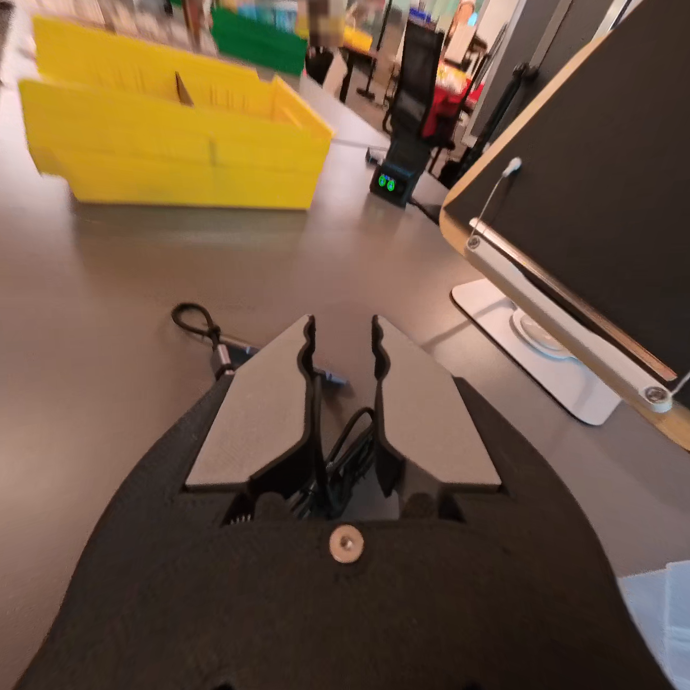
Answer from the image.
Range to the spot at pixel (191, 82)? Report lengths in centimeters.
40.5 cm
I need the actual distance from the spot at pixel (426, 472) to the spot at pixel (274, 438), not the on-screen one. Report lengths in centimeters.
3.7 cm
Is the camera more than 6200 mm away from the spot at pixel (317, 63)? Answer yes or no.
No
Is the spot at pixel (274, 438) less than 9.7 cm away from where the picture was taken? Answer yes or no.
Yes
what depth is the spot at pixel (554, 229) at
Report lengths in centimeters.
27.1 cm
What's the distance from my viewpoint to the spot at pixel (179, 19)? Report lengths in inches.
41.1 in
